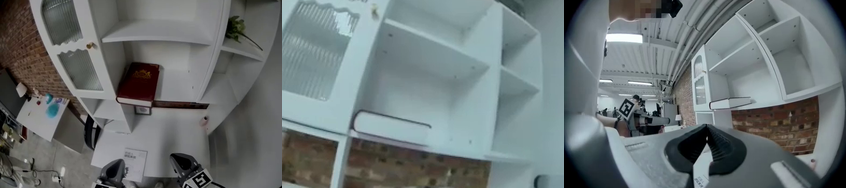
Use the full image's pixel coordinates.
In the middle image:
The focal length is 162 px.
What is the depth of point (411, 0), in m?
0.681
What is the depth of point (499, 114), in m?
0.818
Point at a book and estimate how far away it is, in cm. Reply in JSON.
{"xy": [391, 129], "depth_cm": 35.5}
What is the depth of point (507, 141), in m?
0.717
